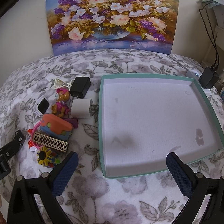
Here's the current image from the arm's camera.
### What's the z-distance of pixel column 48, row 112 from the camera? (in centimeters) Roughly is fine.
Approximately 25 cm

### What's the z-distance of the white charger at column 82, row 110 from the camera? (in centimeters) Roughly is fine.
Approximately 21 cm

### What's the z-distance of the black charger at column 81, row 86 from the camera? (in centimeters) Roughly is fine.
Approximately 25 cm

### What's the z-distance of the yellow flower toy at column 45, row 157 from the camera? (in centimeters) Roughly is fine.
Approximately 15 cm

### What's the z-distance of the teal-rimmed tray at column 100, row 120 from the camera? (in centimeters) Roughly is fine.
Approximately 20 cm

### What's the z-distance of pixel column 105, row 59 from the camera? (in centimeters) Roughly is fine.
Approximately 36 cm

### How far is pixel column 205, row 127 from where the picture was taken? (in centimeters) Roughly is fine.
Approximately 19 cm

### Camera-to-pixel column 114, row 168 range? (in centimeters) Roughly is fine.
Approximately 17 cm

